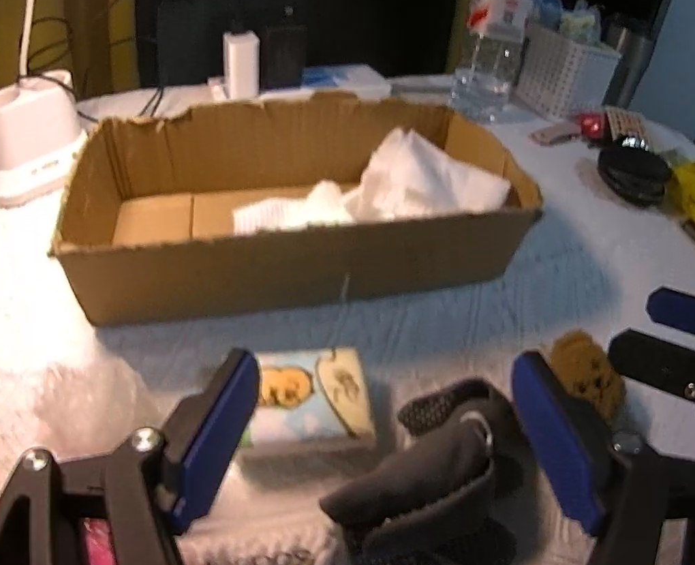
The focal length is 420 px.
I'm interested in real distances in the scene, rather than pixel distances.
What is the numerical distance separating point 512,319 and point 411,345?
2.77 inches

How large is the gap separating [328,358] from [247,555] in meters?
0.095

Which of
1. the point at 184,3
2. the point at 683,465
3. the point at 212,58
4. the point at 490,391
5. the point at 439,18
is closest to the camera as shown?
the point at 683,465

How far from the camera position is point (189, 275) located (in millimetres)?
185

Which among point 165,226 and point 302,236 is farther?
point 165,226

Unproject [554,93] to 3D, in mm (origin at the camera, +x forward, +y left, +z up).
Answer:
(443, -261, 238)

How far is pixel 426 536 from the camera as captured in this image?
13.2 centimetres

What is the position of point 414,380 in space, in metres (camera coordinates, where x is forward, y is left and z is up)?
(0.212, -0.034, -0.052)

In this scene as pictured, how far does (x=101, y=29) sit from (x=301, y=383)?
0.539 meters

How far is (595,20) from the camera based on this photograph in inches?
14.87

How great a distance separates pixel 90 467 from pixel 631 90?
2.294 feet

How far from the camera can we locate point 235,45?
32.1 centimetres

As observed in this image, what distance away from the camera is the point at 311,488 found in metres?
0.169

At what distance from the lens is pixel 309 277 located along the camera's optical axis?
209mm

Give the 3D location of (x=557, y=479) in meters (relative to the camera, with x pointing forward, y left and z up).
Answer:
(0.079, -0.046, -0.046)

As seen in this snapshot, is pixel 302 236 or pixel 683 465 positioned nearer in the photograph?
pixel 683 465

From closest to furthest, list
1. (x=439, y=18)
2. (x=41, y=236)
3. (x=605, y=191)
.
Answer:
1. (x=41, y=236)
2. (x=605, y=191)
3. (x=439, y=18)

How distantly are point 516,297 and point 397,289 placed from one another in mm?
83

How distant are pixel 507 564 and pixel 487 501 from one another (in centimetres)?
4.4

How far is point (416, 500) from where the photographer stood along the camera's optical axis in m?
0.135

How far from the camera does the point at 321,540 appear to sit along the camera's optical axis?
0.133 metres

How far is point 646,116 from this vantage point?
1.575 metres

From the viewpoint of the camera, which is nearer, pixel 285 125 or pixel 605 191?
pixel 285 125
